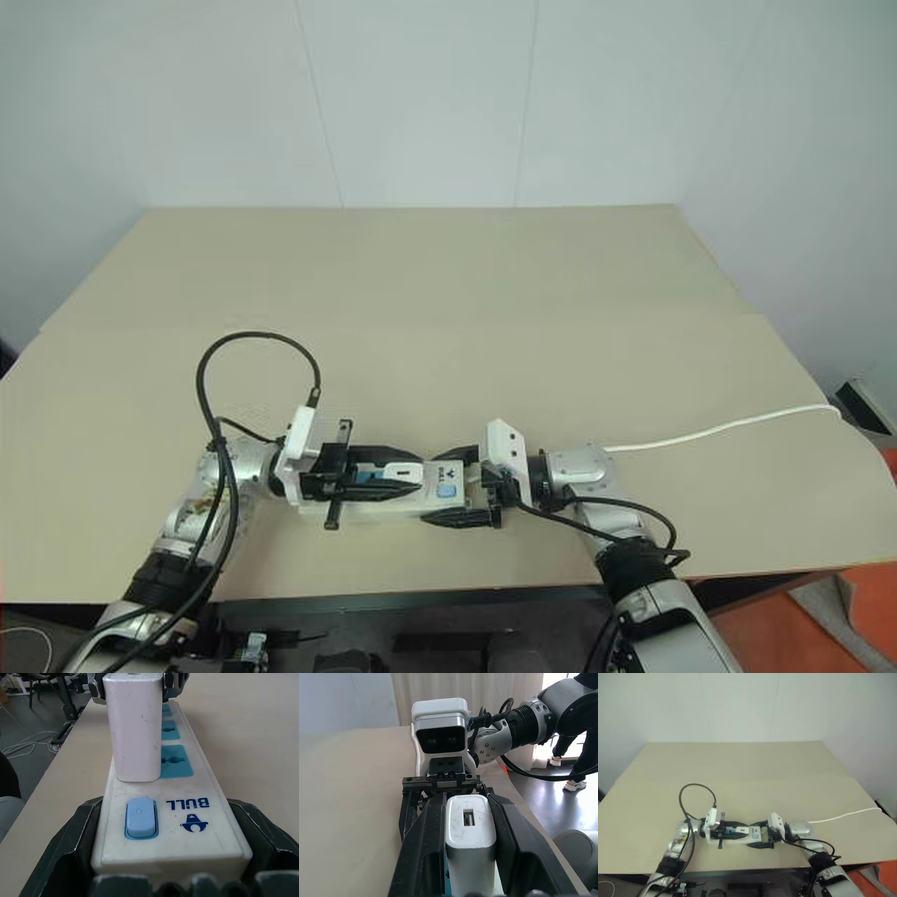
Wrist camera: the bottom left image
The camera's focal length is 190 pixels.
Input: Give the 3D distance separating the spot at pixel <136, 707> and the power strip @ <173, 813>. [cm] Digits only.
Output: 4.4
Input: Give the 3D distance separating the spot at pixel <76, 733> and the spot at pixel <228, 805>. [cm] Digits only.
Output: 20.8
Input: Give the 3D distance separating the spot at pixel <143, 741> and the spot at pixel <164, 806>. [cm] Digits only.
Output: 2.9
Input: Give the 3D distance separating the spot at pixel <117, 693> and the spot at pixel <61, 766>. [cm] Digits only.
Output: 12.8
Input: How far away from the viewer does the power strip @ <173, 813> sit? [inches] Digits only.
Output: 2.9
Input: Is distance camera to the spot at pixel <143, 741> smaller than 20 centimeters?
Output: yes
